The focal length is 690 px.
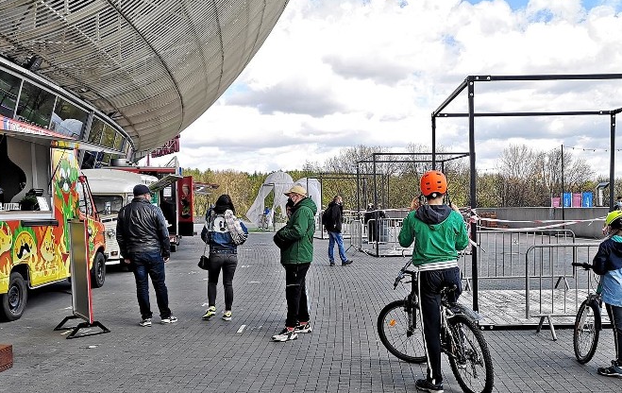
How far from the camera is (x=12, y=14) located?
13724mm

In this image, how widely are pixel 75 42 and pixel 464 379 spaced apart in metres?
13.8

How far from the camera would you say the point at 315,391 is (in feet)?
19.7

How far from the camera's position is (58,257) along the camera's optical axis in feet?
38.5

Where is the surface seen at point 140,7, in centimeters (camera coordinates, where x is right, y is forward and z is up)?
(-402, 1644, 447)

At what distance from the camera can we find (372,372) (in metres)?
6.63

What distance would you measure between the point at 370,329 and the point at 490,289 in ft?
13.0

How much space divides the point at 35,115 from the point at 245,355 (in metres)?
13.9

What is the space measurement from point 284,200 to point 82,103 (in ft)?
58.7

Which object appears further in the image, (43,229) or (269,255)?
(269,255)

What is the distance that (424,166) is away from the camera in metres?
38.2

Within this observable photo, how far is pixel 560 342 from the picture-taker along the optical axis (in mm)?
7786

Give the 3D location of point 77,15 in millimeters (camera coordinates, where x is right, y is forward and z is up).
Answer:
(-5022, 15118, 3903)

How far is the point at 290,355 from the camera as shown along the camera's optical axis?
745 cm

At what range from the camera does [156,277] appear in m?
9.48

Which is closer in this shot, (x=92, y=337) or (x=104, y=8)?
(x=92, y=337)

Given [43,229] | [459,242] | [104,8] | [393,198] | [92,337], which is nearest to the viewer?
[459,242]

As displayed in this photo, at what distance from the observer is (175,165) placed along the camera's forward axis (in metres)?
26.5

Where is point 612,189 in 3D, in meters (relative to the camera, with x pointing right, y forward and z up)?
(5.22, 11.71, 0.12)

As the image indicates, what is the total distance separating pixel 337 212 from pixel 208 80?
1460 centimetres

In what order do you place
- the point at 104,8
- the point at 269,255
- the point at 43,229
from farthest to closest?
the point at 269,255 → the point at 104,8 → the point at 43,229

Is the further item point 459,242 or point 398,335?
point 398,335

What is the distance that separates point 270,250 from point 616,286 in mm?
18255
